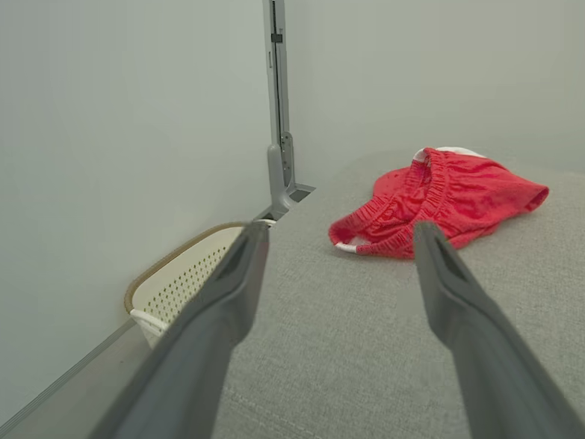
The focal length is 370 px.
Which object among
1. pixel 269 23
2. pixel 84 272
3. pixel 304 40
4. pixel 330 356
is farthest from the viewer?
pixel 304 40

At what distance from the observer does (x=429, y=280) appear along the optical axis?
88 mm

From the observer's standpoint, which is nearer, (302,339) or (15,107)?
(302,339)

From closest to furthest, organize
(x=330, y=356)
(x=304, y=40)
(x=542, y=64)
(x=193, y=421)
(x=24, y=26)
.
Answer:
(x=193, y=421) < (x=330, y=356) < (x=24, y=26) < (x=542, y=64) < (x=304, y=40)

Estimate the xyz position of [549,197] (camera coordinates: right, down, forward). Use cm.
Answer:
(30.1, -2.6, 39.9)

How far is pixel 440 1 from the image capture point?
2.338 feet

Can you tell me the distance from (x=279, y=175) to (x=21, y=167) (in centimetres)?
58.7

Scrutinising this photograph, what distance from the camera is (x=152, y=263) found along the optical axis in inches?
27.14

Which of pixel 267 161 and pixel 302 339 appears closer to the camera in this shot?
pixel 302 339

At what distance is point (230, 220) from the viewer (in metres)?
0.865

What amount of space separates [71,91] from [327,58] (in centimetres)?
59.5

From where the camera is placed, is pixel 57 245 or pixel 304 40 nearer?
pixel 57 245

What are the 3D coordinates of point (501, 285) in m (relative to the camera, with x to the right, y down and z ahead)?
(0.174, 0.055, 0.289)

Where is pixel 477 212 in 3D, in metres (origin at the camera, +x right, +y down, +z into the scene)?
(0.176, -0.007, 0.333)

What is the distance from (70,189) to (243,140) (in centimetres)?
39.6

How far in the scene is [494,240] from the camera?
33.6 cm

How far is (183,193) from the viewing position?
715 millimetres

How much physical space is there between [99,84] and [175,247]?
0.319 metres

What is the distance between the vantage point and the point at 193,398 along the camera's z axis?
0.067m

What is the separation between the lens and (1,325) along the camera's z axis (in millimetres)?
487

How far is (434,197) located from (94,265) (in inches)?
20.14

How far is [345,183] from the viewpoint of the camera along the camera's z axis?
1.627 feet

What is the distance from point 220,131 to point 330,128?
0.338 meters
